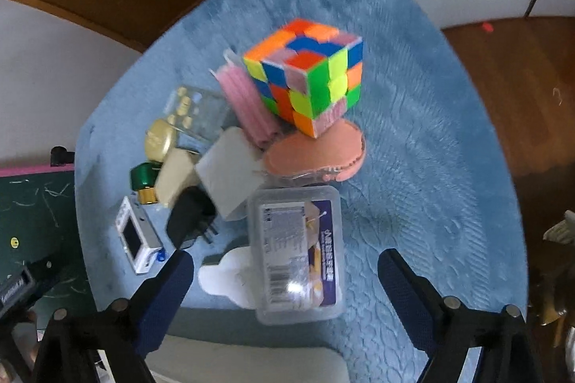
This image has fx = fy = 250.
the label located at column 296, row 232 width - 4.4 cm
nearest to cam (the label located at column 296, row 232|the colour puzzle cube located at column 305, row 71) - The colour puzzle cube
